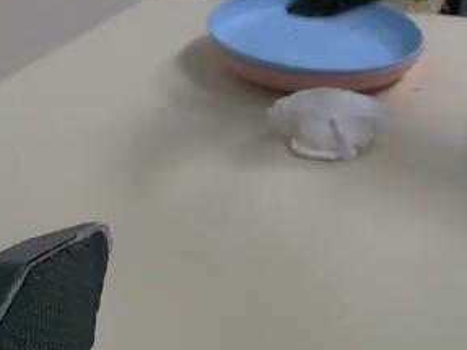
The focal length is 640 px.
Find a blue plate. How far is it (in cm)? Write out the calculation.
Pixel: (375, 38)
Edges: (208, 20), (421, 47)
Size in pixels = √((421 - 208)² + (47 - 20)²) = 215 px
Real size ≈ 19.0 cm
Distance = focal length × real size / size in pixels = 640 × 19.0 / 215 = 56.6 cm
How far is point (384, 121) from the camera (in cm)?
48.4
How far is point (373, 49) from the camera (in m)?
0.587
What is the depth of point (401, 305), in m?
0.315
